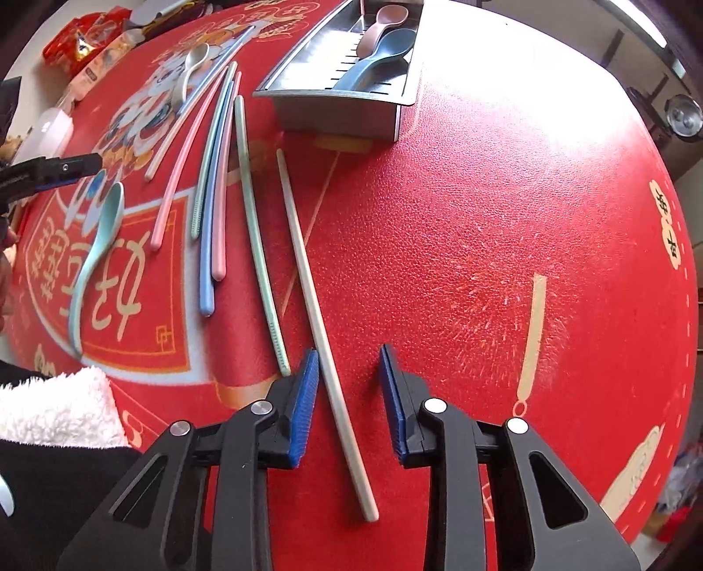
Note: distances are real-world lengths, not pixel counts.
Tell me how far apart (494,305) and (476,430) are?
0.262ft

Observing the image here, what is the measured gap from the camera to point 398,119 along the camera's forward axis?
0.445 ft

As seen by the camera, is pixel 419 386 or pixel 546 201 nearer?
pixel 419 386

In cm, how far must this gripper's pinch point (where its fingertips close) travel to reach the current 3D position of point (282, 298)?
4.9

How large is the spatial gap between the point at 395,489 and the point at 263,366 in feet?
0.31

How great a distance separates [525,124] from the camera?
0.15m

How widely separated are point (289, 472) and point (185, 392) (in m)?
0.07

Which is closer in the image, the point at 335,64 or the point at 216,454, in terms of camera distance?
the point at 216,454

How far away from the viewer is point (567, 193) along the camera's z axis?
139 mm

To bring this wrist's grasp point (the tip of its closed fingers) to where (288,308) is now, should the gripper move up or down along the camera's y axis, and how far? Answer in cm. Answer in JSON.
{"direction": "up", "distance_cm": 2.8}

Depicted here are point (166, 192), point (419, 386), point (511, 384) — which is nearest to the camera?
point (419, 386)

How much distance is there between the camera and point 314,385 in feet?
0.36

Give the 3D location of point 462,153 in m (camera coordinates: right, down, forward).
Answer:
(0.076, -0.091, 0.151)

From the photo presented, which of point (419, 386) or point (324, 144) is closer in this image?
point (419, 386)

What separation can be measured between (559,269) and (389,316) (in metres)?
0.11

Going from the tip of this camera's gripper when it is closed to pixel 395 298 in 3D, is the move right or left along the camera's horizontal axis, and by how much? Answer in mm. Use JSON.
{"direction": "right", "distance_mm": 23}

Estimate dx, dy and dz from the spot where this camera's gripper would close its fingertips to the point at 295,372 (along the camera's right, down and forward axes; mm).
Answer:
(-27, 3, 1)

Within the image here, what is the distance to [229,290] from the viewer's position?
14.3cm

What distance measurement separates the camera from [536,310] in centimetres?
12.5

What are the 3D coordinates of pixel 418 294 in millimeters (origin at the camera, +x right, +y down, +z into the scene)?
(36, 1, 134)

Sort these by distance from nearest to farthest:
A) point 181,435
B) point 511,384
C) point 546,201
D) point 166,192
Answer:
point 181,435 < point 511,384 < point 546,201 < point 166,192

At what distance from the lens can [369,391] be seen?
0.412 ft

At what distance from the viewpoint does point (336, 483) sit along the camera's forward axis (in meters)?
0.12

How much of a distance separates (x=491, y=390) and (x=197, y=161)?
248 mm

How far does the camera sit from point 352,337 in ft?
0.43

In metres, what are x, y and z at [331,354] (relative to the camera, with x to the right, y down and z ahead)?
(-0.007, 0.030, 0.130)

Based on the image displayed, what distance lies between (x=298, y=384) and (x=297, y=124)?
161 millimetres
